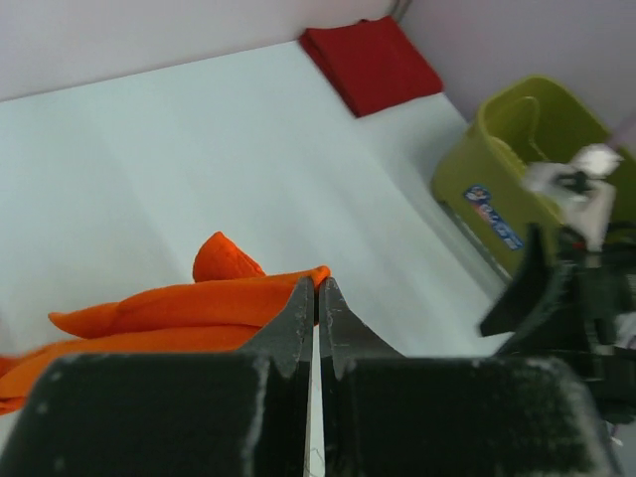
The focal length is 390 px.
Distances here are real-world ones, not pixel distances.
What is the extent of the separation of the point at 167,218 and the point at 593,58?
2.360ft

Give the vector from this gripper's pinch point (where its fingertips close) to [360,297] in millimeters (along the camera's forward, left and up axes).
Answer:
(412, -60, -72)

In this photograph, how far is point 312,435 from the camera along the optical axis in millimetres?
85

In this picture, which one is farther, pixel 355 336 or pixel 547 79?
pixel 547 79

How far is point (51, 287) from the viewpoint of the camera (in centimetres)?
44.2

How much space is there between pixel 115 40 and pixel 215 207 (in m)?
0.263

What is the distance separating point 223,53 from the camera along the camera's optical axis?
677mm

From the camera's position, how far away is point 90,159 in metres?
0.520

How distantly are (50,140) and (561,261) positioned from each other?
0.600 m

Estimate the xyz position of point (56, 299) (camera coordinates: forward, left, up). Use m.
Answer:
(0.438, 0.298, -0.074)

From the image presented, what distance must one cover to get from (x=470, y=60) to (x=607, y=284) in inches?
25.97

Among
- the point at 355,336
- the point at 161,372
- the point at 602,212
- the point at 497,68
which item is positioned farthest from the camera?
the point at 497,68

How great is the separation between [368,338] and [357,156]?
0.610 m

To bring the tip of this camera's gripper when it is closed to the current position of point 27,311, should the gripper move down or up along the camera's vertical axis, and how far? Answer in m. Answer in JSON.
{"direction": "down", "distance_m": 0.067}

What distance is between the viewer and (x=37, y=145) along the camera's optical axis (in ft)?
1.653

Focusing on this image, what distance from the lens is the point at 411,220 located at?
0.652 meters

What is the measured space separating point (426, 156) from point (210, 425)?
0.748 m

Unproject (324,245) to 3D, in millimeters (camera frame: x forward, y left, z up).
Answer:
(578, -7, -16)

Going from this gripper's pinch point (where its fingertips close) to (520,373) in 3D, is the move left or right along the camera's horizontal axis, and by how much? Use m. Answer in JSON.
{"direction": "right", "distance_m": 0.020}

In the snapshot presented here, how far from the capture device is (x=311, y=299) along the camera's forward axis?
120 mm

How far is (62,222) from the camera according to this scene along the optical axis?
0.474 metres

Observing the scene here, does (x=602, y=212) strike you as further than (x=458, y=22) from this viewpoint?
No

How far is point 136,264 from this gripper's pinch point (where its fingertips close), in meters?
0.403

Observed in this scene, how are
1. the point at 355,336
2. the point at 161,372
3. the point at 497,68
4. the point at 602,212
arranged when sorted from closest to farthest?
the point at 161,372
the point at 355,336
the point at 602,212
the point at 497,68

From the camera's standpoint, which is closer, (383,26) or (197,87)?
(197,87)

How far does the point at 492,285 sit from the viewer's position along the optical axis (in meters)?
0.647

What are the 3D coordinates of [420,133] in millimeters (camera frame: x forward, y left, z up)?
(752, -195, 195)
